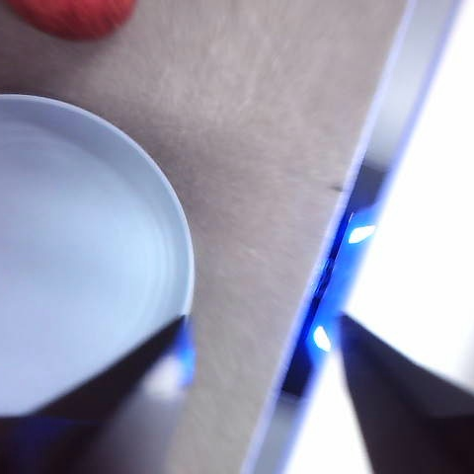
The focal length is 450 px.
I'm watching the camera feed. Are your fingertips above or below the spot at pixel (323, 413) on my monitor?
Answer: above
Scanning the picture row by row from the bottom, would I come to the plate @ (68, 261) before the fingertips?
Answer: no
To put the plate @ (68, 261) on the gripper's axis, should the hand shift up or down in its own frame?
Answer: down
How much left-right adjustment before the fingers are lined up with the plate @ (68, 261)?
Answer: 119 millimeters left
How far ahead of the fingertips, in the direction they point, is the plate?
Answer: ~145 millimeters
